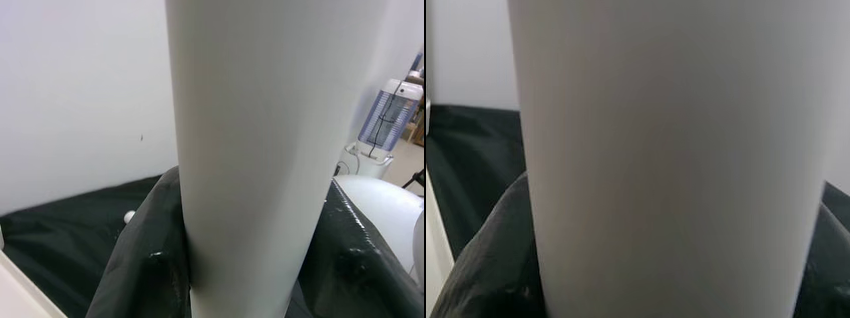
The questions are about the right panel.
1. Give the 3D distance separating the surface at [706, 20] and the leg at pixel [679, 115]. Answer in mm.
I get 13 millimetres.
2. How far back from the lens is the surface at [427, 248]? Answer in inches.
Maybe 10.3 inches.
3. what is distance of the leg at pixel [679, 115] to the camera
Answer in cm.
5.4 centimetres, roughly.
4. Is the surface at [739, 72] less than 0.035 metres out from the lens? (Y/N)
N.
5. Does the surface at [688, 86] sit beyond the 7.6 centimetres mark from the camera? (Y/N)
N.
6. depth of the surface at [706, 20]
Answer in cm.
4.9 centimetres or so.
